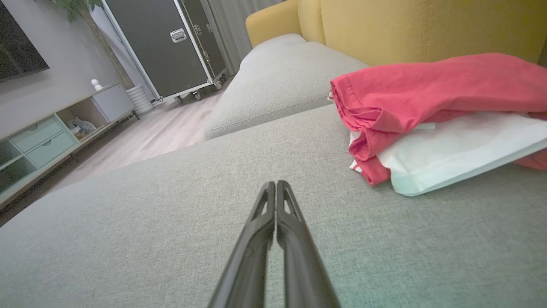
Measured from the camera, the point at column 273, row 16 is 90 inches away.
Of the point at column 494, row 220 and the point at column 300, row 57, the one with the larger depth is the point at column 300, row 57.
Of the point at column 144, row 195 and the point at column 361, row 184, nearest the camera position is the point at column 361, row 184.
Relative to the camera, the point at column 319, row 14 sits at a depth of 54 inches.
